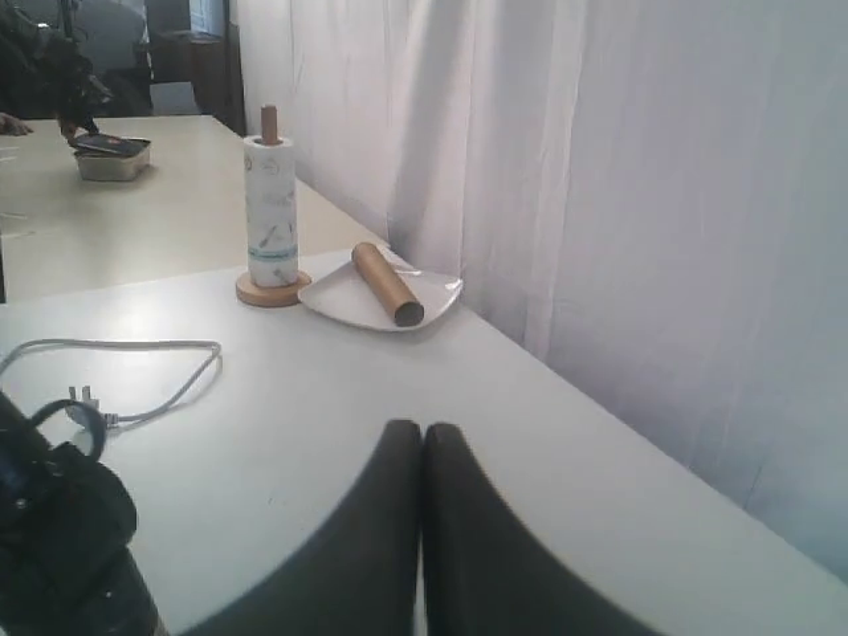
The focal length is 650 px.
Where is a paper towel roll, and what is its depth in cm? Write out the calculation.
Position in the image: (272, 213)
Edge pixels: (269, 145), (273, 287)
Apparent size = sqrt((273 - 269)^2 + (287 - 145)^2) = 142 px
Physical size: about 23.2 cm
Distance = focal length * physical size / apparent size = 650 * 23.2 / 142 = 106.2 cm
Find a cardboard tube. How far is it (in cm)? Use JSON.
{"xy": [387, 281], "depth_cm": 106.4}
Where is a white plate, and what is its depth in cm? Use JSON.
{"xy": [347, 305], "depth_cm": 106.7}
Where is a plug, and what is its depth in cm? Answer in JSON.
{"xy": [109, 419], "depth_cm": 78.0}
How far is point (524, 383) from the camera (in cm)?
88.4
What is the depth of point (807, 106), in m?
0.599
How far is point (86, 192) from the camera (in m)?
1.533
